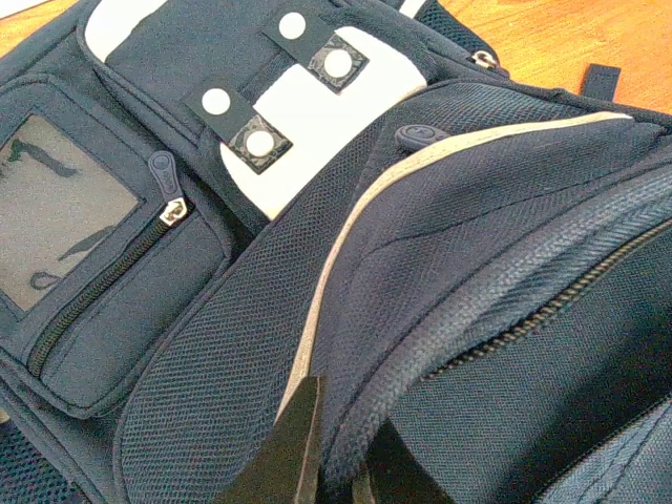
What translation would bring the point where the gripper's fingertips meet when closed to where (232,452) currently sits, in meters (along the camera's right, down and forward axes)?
(-0.037, 0.038, 0.054)

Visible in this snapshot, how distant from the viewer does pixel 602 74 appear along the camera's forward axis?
34.3 cm

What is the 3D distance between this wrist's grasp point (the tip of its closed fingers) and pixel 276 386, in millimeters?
59

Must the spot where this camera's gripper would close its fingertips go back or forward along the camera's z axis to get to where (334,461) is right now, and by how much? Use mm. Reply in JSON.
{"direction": "back", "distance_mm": 28}

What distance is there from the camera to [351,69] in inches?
9.30

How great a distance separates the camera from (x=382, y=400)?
7.1cm

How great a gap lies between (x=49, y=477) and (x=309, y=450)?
0.875ft

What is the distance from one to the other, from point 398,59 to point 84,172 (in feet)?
0.654

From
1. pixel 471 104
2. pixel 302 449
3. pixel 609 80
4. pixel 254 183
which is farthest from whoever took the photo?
pixel 609 80

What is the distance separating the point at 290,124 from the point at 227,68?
0.056 m

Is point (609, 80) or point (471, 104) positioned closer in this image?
point (471, 104)

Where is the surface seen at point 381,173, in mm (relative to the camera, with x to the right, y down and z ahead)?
(17, -28, 144)

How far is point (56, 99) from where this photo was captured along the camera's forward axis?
0.256 m

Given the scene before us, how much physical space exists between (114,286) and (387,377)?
0.212 metres

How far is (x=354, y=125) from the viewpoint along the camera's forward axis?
0.229 metres

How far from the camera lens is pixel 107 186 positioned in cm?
24.5

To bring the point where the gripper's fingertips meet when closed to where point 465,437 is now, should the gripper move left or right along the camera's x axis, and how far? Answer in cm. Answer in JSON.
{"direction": "right", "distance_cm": 5.2}

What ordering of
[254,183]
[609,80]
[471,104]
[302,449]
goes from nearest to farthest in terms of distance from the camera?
[302,449], [471,104], [254,183], [609,80]

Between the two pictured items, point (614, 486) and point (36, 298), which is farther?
point (36, 298)

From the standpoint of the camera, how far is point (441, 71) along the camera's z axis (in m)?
0.233

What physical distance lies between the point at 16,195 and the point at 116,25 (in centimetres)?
12.2

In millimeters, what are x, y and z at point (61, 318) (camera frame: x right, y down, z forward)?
(-155, 37, 233)

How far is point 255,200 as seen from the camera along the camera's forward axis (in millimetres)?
227

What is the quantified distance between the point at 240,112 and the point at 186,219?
0.070 meters

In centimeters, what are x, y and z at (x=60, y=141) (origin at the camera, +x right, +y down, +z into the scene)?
(-16.9, -7.0, 25.3)

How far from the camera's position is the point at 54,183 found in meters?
0.247

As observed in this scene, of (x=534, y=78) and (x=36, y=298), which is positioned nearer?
(x=36, y=298)
